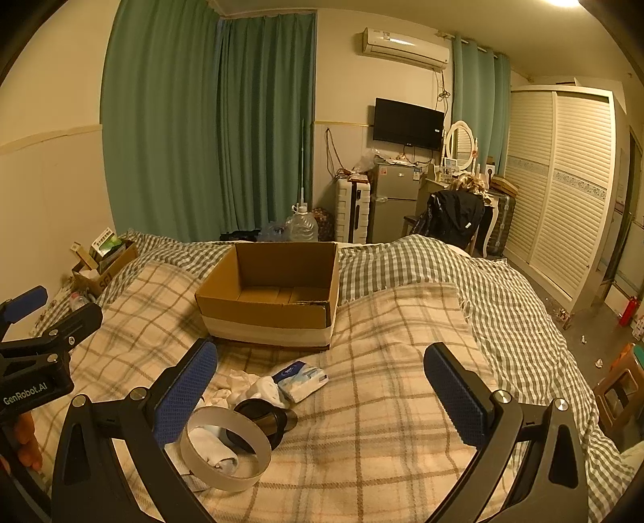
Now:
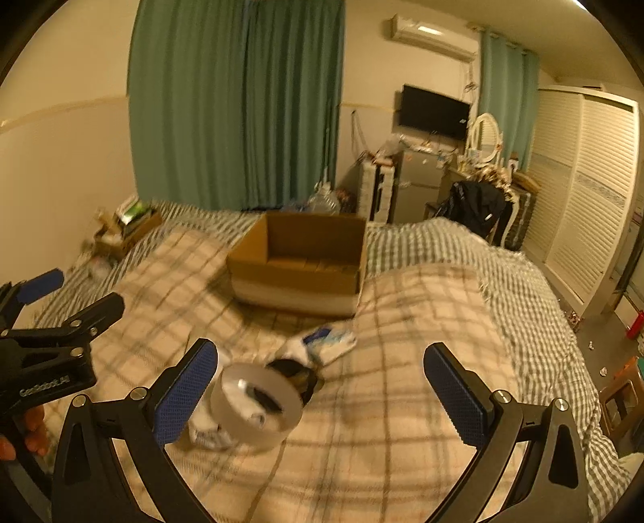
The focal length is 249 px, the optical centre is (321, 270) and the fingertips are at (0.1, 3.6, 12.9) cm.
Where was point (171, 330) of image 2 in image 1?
[145, 372]
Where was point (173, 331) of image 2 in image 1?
[146, 372]
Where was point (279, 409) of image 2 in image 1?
[252, 451]
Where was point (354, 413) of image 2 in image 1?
[326, 454]
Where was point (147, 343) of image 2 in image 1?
[122, 385]
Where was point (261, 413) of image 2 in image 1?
[232, 457]
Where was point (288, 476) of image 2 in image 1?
[262, 517]
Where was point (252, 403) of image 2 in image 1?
[223, 447]
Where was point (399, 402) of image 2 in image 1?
[371, 442]
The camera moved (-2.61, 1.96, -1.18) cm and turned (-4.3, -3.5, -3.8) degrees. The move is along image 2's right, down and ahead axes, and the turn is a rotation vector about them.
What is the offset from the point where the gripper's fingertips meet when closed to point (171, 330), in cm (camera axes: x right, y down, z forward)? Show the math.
In image 1: (145, 372)
Lens distortion: too large to triangulate
Depth by eye ≈ 29.1 cm
Right of the camera ≈ -20.7 cm
Down from the camera ≈ 8.4 cm
Offset = (right, down, depth) − fingertips = (-20.7, 8.4, 29.1) − (0.1, 3.6, 12.9) = (-20.8, 4.8, 16.2) cm
Would the fingertips close on that exact spot? no
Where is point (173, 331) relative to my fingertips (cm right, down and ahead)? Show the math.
In image 1: (146, 372)
Lens distortion: too large to triangulate
Depth by eye ≈ 29.1 cm
Right of the camera ≈ -20.4 cm
Down from the camera ≈ 8.5 cm
Offset = (right, down, depth) − fingertips = (-20.4, 8.5, 29.1) − (0.1, 3.6, 12.9) = (-20.5, 4.9, 16.2) cm
Would the fingertips close on that exact spot? no
